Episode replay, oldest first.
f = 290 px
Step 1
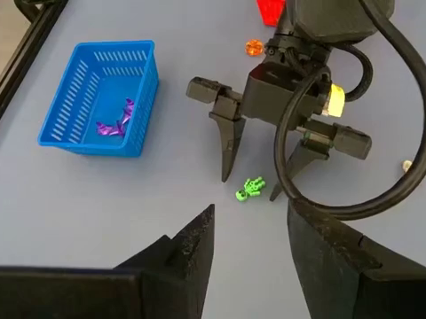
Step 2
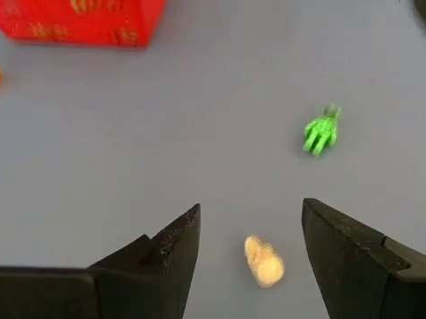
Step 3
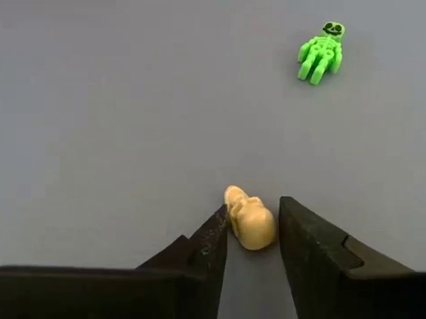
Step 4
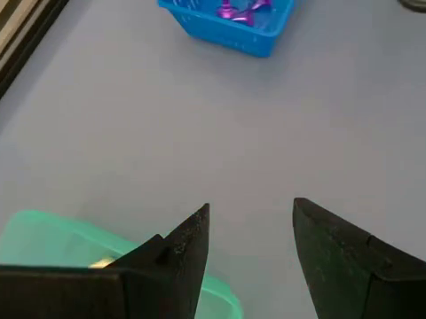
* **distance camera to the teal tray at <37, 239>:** 27.7 cm
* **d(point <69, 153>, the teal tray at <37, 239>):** 8.8 cm
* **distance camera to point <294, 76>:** 27.4 cm
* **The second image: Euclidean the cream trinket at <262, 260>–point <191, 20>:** 21.4 cm
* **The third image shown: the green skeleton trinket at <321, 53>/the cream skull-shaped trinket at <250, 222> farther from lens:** the green skeleton trinket
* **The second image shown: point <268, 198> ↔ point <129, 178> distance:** 8.5 cm
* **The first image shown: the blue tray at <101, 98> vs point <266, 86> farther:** the blue tray at <101, 98>
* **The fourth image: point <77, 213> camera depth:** 27.7 cm
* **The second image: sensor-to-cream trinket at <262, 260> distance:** 13.5 cm
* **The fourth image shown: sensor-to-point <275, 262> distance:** 24.1 cm
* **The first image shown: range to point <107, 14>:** 48.2 cm
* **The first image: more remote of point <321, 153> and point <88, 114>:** point <88, 114>
